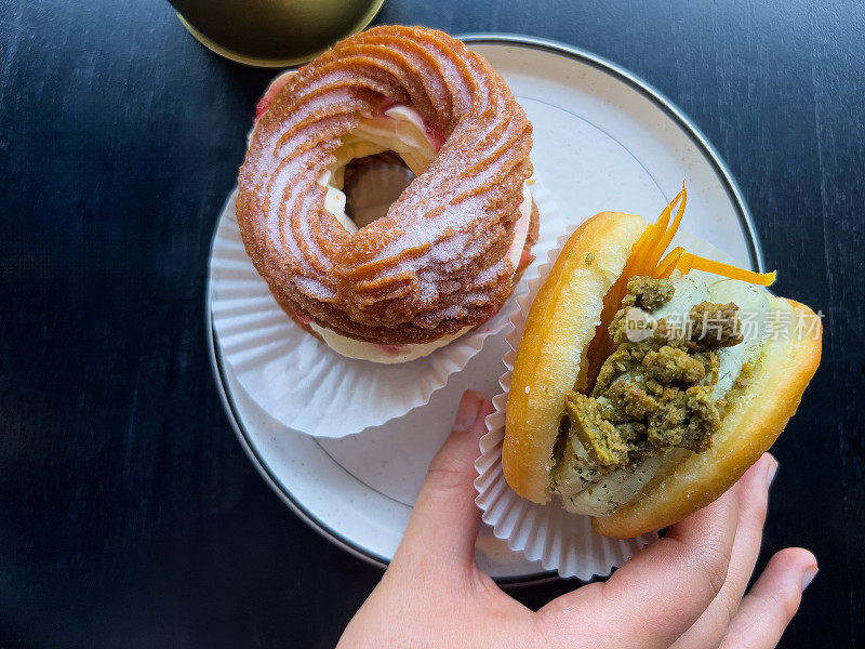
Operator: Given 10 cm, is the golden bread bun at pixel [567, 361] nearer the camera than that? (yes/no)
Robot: no
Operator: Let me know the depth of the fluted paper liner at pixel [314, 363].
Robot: 33.0 cm
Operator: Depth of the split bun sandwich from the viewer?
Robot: 25.0 cm
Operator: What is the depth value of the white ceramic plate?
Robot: 33.7 cm
